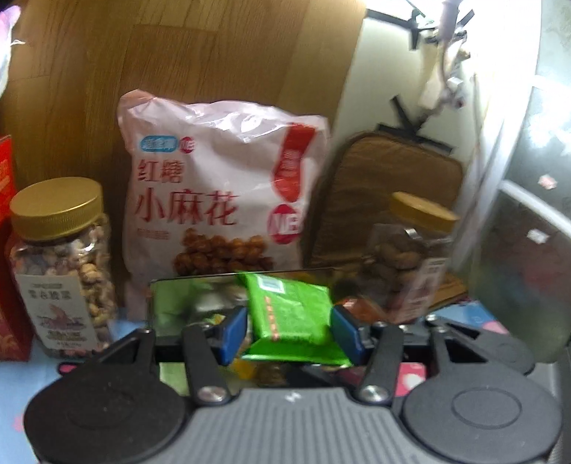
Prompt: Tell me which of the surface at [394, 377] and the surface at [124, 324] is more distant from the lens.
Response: The surface at [124, 324].

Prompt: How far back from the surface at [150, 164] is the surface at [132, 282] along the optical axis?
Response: Around 3.8 cm.

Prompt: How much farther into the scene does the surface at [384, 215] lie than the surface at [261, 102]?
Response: Around 5.5 cm.

